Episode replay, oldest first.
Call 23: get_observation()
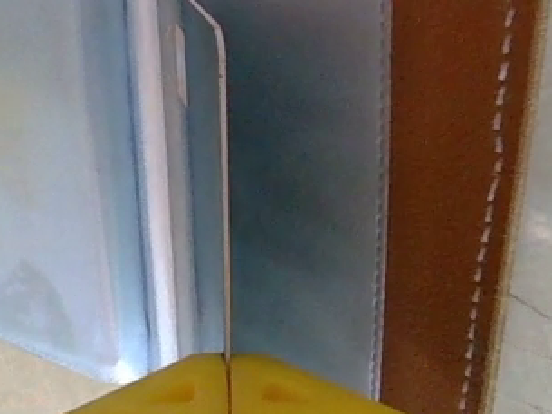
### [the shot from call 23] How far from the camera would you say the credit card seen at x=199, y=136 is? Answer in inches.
Estimated at 5.1 inches.

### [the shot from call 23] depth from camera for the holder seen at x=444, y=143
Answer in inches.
It's 4.6 inches away.

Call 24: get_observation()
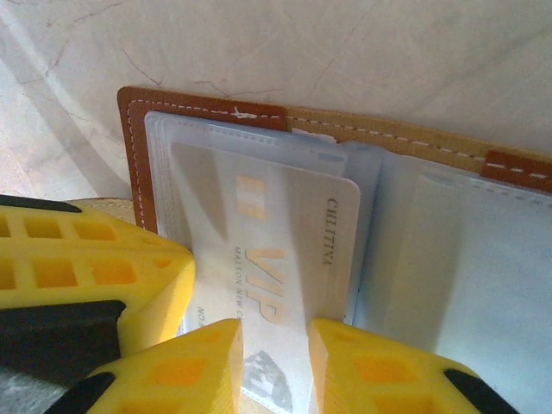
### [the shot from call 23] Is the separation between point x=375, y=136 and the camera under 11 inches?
Yes.

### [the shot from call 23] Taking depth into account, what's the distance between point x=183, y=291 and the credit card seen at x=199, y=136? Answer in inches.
I'd say 1.4 inches.

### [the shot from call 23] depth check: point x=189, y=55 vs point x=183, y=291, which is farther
Point x=183, y=291 is the more distant one.

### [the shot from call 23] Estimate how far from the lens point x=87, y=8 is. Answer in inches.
It's about 4.8 inches away.

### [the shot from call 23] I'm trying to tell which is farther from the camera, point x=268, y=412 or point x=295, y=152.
The farther one is point x=295, y=152.

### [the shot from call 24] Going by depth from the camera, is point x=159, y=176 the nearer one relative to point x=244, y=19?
No.

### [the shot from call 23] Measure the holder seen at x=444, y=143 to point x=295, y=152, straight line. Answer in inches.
Just about 1.0 inches.

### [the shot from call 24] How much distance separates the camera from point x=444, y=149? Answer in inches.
Looks like 2.7 inches.

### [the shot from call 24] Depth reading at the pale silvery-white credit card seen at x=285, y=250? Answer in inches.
The camera is 3.5 inches from the pale silvery-white credit card seen at x=285, y=250.

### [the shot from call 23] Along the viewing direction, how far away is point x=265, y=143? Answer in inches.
Roughly 5.0 inches from the viewpoint.

